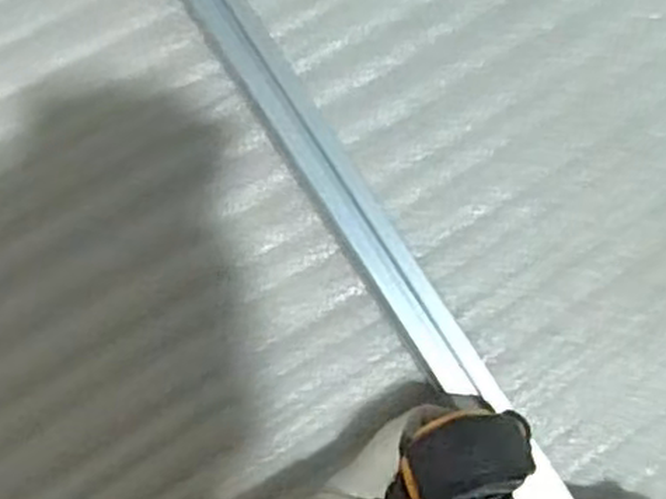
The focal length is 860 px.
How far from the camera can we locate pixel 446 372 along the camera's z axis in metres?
0.507

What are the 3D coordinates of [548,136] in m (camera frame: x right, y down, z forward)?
(0.143, -0.074, 0.573)

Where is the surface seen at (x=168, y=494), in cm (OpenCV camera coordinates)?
(-9.9, 14.8, 51.5)

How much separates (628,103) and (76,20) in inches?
14.36

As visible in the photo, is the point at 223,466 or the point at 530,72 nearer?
the point at 223,466

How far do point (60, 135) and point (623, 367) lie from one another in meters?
0.385

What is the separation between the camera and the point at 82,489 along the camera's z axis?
511 millimetres

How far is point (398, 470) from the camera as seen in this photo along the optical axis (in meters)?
0.466

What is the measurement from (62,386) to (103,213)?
0.109 metres

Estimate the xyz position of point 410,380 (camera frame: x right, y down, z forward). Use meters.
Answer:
(0.048, 0.081, 0.527)

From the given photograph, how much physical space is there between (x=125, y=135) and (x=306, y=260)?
0.138 metres

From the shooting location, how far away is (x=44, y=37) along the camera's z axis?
1.820ft

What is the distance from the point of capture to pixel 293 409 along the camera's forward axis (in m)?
0.523

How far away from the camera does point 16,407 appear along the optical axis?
516mm

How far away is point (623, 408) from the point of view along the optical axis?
0.543 m

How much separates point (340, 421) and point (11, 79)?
0.966 ft

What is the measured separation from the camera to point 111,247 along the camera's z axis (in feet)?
1.771

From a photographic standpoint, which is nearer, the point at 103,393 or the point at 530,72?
the point at 103,393

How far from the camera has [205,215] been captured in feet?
1.786

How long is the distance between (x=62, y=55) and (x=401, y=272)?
0.835ft
